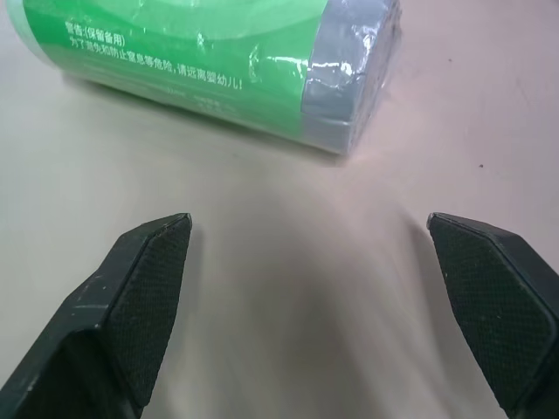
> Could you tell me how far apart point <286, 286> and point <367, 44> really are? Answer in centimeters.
7.4
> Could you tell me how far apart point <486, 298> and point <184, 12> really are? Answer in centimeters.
11.1
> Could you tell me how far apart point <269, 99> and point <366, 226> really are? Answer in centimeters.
5.1
